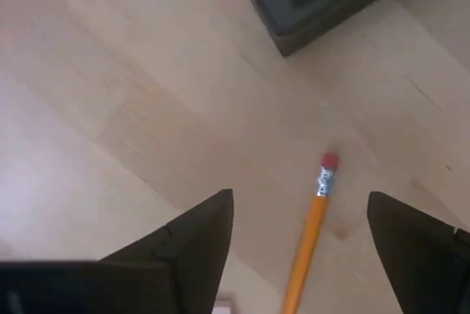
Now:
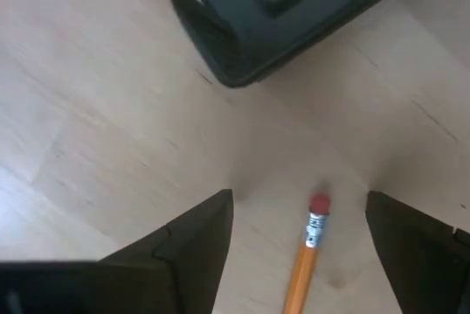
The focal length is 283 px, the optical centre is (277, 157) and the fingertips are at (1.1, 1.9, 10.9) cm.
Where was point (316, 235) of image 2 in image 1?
[326, 186]
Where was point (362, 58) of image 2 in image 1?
[367, 42]
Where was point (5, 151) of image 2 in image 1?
[78, 111]
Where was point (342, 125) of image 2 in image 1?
[350, 95]
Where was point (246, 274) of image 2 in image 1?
[265, 222]
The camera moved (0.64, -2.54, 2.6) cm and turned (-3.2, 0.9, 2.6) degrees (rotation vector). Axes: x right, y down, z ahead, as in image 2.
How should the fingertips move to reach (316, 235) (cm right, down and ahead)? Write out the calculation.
Match in image 1: (326, 186)
Lens distortion: small
With the camera's turn undone = (326, 186) rotated by (3.2, -0.9, -2.6) degrees = (322, 168)
Disparity in y = 168 - 235 = -67 px
Pixels from centre = 168 - 157 = 11 px
Depth = (focal length * move down - pixels from centre * move ahead) / disparity = (283 * (-2.54) - 11 * 2.6) / (-67) = (-718.82 - 28.6) / (-67) = -747.42 / (-67) = 11.2 cm
Right of the camera = (x - centre x) * depth / focal length = (316 - 277) * 11.2 / 283 = 1.5 cm
Down from the camera = (y - centre y) * depth / focal length = (235 - 157) * 11.2 / 283 = 3.1 cm
Offset = (right, down, depth) - fingertips = (1.5, 3.1, 11.2) - (1.1, 1.9, 10.9) = (0.4, 1.2, 0.3) cm
If I closed now, would that point be between the fingertips? maybe
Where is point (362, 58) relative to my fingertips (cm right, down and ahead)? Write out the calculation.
Match in image 1: (367, 42)
Lens distortion: small
With the camera's turn undone = (367, 42) rotated by (3.2, -0.9, -2.6) degrees = (359, 20)
Disparity in y = 20 - 58 = -38 px
Pixels from centre = 20 - 157 = -137 px
Depth = (focal length * move down - pixels from centre * move ahead) / disparity = (283 * (-2.54) - (-137) * 2.6) / (-38) = (-718.82 - (-356.2)) / (-38) = -362.62 / (-38) = 9.5 cm
Right of the camera = (x - centre x) * depth / focal length = (362 - 277) * 9.5 / 283 = 2.9 cm
Down from the camera = (y - centre y) * depth / focal length = (58 - 157) * 9.5 / 283 = -3.3 cm
Offset = (right, down, depth) - fingertips = (2.9, -3.3, 9.5) - (1.1, 1.9, 10.9) = (1.8, -5.2, -1.4) cm
If I closed now, would that point be between the fingertips? no
